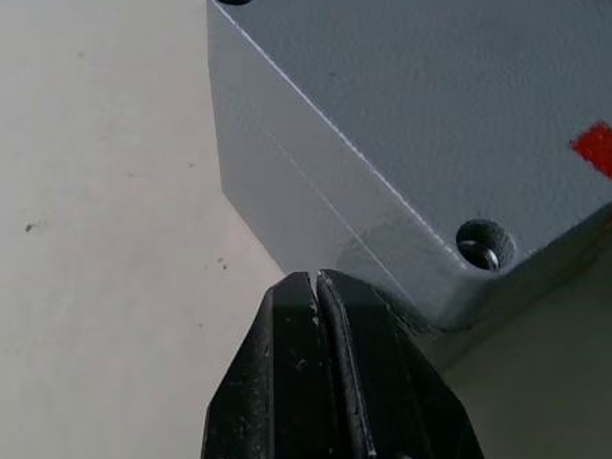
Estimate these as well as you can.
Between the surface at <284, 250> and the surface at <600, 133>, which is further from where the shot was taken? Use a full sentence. When the surface at <600, 133> and the surface at <284, 250> are compared by camera distance, the farther is the surface at <284, 250>.
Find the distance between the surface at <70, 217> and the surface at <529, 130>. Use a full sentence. The segment joining the surface at <70, 217> and the surface at <529, 130> has a length of 4 inches.
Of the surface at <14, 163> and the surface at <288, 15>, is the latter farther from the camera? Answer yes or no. no
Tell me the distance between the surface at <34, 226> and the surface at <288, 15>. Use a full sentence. A straight line from the surface at <34, 226> to the surface at <288, 15> would be 3 inches long.
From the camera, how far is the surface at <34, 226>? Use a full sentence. Relative to the camera, the surface at <34, 226> sits at a depth of 5 inches.
